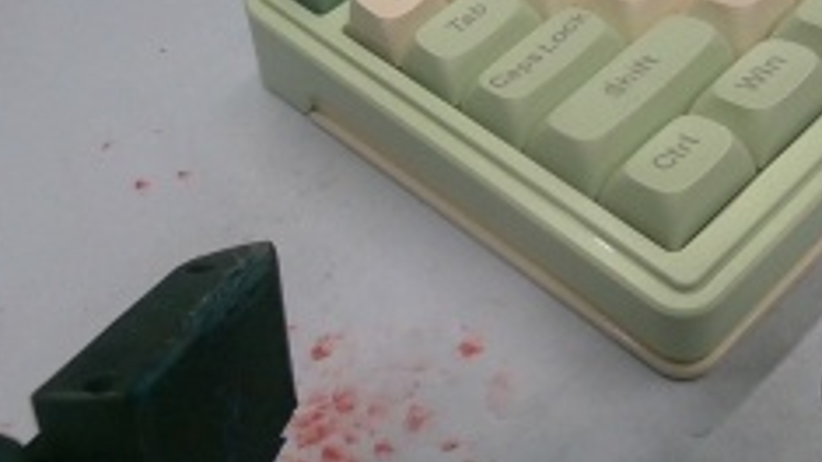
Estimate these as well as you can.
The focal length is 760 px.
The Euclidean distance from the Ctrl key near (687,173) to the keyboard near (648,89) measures 2 cm.
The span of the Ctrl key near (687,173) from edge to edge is 2 cm.
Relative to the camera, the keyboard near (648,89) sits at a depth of 14 cm.
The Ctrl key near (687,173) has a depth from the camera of 13 cm.
